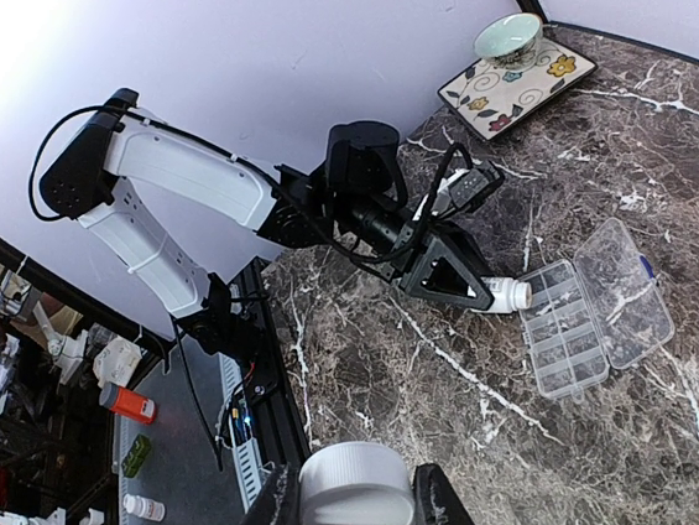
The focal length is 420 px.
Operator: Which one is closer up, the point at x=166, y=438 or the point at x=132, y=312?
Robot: point at x=166, y=438
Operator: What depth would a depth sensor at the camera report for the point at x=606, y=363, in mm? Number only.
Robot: 316
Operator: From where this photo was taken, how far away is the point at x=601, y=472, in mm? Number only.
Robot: 269
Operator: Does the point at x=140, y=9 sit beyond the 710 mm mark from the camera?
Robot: No
